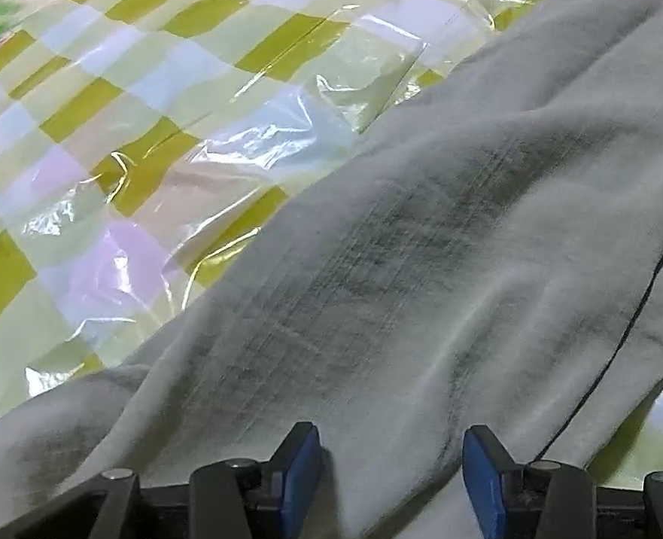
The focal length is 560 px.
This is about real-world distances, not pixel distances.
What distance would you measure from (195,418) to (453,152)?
11.3cm

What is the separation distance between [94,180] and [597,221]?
0.247 metres

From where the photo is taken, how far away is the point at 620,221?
158 millimetres

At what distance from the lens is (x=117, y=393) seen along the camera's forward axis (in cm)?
16.6

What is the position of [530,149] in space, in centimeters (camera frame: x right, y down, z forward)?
(6.5, -4.0, 17.3)

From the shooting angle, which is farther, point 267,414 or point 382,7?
point 382,7

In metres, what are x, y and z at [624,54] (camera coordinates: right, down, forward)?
(0.123, -0.095, 0.203)

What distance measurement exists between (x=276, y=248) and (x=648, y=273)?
112 mm

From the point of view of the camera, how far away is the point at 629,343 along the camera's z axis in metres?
0.143

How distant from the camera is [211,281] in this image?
8.66 inches

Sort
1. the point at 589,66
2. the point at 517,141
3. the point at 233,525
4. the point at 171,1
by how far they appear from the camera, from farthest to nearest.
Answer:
the point at 171,1, the point at 589,66, the point at 517,141, the point at 233,525

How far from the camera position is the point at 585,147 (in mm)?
173

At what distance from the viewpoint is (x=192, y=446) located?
0.151m

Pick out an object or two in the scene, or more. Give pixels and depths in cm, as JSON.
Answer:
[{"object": "bed", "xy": [177, 33], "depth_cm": 36.6}]

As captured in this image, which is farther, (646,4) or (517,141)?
(646,4)

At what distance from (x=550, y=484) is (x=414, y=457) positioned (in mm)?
56

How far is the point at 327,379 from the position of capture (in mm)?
156

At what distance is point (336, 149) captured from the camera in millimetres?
255
